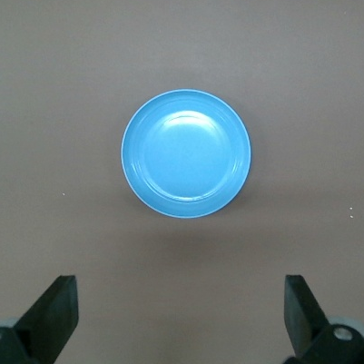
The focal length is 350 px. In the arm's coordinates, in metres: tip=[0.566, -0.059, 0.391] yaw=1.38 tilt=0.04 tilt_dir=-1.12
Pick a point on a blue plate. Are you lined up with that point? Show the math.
Blue plate: pixel (186, 154)
Spot straight below the gripper: (206, 161)
Error right in the picture ~ -0.032 m
Error up in the picture ~ 0.011 m
Picture right, in the arm's axes = (cos(yaw), sin(yaw)) = (cos(1.38), sin(1.38)) = (0.190, 0.982)
Picture up, in the arm's axes = (-sin(yaw), cos(yaw)) = (-0.982, 0.190)
Move = error right * picture right + error up * picture up = -0.032 * (0.190, 0.982) + 0.011 * (-0.982, 0.190) = (-0.017, -0.029) m
Goal = tip + move = (0.566, -0.059) + (-0.017, -0.029) = (0.549, -0.088) m
Length of the move = sqrt((-0.017)**2 + (-0.029)**2) = 0.034 m
Lined up (within 0.02 m)? 0.034 >= 0.02, so no
